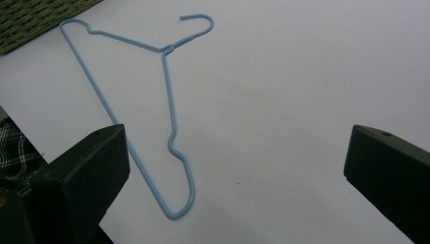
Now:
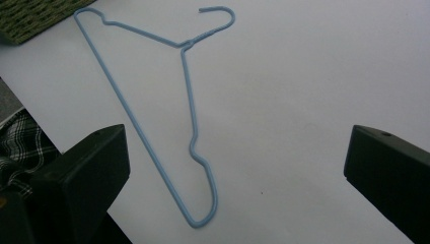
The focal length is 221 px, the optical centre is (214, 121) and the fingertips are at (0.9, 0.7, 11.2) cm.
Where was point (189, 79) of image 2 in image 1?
[170, 80]
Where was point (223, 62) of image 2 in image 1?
[202, 64]
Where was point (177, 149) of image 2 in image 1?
[156, 145]
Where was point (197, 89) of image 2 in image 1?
[176, 90]
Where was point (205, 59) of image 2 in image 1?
[185, 62]
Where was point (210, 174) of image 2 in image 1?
[188, 168]
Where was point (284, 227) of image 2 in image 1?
[261, 215]
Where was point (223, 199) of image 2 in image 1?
[201, 192]
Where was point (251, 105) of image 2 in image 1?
[229, 103]
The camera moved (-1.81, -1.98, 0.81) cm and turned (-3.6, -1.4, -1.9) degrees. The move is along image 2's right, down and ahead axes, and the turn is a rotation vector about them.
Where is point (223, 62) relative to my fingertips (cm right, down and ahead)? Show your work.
Same point in image 1: (202, 64)
Lens distortion: small
Corrected for the turn = (202, 64) rotated by (3.6, 1.4, 1.9) degrees = (209, 49)
Parallax in x = 209 - 223 = -14 px
Pixels from centre = 209 - 214 = -5 px
Depth = (focal length * move right - pixels from centre * move ahead) / parallax = (221 * (-1.81) - (-5) * 0.81) / (-14) = (-400.01 - (-4.05)) / (-14) = -395.96 / (-14) = 28.3 cm
Right of the camera = (x - centre x) * depth / focal length = (223 - 214) * 28.3 / 221 = 1.2 cm
Down from the camera = (y - centre y) * depth / focal length = (62 - 121) * 28.3 / 221 = -7.6 cm
Offset = (right, down, depth) - fingertips = (1.2, -7.6, 28.3) - (0.9, 0.7, 11.2) = (0.3, -8.3, 17.1) cm
Between the fingers? no
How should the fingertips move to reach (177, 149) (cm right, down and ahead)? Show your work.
Same point in image 1: (156, 145)
Lens distortion: small
Corrected for the turn = (156, 145) rotated by (3.6, 1.4, 1.9) degrees = (161, 129)
Parallax in y = 129 - 149 = -20 px
Pixels from centre = 129 - 121 = 8 px
Depth = (focal length * move down - pixels from centre * move ahead) / parallax = (221 * (-1.98) - 8 * 0.81) / (-20) = (-437.58 - 6.48) / (-20) = -444.06 / (-20) = 22.2 cm
Right of the camera = (x - centre x) * depth / focal length = (177 - 214) * 22.2 / 221 = -3.7 cm
Down from the camera = (y - centre y) * depth / focal length = (149 - 121) * 22.2 / 221 = 2.8 cm
Offset = (right, down, depth) - fingertips = (-3.7, 2.8, 22.2) - (0.9, 0.7, 11.2) = (-4.6, 2.1, 11.0) cm
Between the fingers? no
